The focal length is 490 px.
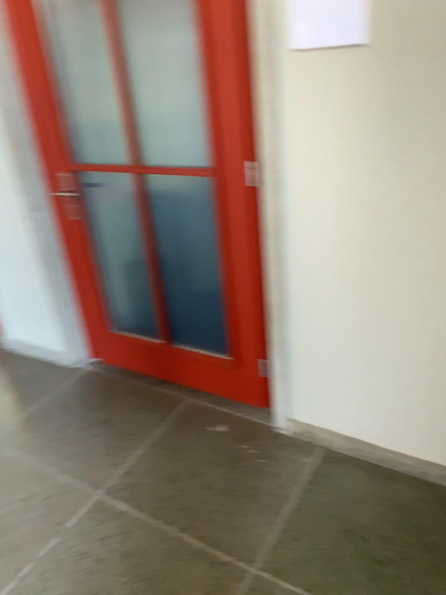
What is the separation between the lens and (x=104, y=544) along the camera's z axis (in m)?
1.73

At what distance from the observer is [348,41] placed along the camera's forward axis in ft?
4.50

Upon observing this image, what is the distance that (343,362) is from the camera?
1.86 m

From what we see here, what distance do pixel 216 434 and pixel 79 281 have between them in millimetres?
1028

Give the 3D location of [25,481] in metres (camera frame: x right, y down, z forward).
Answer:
(-0.81, 0.78, 2.03)

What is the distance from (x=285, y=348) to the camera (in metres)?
1.96

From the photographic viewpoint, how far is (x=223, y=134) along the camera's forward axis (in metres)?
1.76

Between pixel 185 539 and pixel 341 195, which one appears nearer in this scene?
pixel 341 195

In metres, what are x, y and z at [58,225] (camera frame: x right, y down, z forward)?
(-0.79, -0.31, 2.36)

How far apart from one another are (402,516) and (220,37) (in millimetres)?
1723

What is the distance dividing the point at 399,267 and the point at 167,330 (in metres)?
1.17

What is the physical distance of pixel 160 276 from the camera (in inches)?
88.7

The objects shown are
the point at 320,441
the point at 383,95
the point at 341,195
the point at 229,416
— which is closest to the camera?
the point at 383,95

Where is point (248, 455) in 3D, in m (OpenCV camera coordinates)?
(0.11, 0.68, 2.04)

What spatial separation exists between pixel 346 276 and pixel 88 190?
1622 mm

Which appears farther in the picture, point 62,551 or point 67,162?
point 67,162

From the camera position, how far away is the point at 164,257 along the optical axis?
7.23 ft

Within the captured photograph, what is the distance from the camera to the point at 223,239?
1.95 meters

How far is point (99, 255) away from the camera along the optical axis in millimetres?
2457

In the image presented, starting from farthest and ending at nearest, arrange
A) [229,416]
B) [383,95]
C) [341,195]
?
[229,416], [341,195], [383,95]

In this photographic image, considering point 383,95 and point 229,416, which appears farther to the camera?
point 229,416

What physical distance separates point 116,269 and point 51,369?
796mm

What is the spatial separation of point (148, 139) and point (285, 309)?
866 millimetres
